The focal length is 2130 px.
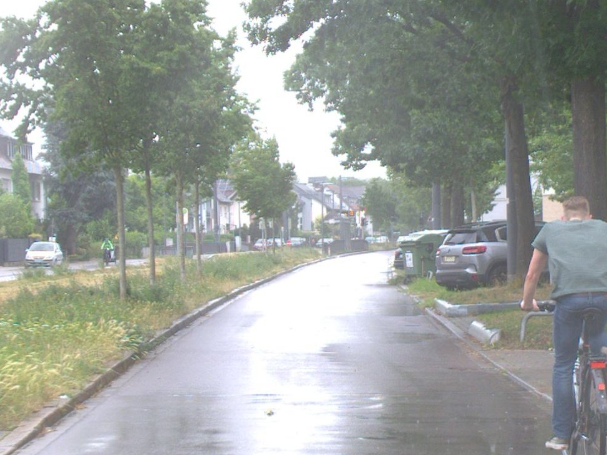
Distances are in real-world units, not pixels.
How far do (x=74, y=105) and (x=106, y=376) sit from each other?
14.0m

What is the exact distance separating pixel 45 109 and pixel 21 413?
19.6 meters

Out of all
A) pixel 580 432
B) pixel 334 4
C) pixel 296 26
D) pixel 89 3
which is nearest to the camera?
pixel 580 432

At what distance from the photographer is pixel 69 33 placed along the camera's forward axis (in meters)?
34.3

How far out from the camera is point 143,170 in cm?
3645

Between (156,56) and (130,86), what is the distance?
68 cm

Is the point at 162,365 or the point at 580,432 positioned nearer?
the point at 580,432

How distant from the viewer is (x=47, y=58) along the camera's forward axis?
35733mm

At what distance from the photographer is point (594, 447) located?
12.9 metres

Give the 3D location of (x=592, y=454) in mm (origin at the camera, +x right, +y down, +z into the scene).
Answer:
(1684, 1315, 12371)

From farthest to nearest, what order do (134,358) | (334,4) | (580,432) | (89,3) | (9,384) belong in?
(334,4), (89,3), (134,358), (9,384), (580,432)

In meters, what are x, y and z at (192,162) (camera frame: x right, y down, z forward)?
(-2.61, -1.52, 50.13)

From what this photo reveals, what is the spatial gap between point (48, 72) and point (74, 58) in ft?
2.19

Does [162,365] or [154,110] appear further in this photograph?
[154,110]

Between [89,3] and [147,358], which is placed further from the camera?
[89,3]

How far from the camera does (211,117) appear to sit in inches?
1658

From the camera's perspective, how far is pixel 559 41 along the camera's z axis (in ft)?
96.8

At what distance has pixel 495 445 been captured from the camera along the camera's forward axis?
39.7ft

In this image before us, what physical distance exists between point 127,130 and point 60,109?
1.36m

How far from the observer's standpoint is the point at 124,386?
21487 millimetres

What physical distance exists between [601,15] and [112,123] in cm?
941

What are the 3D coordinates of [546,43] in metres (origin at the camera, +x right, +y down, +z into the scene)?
(3.33, -2.51, 29.18)

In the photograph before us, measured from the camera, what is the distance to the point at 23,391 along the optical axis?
1718 cm
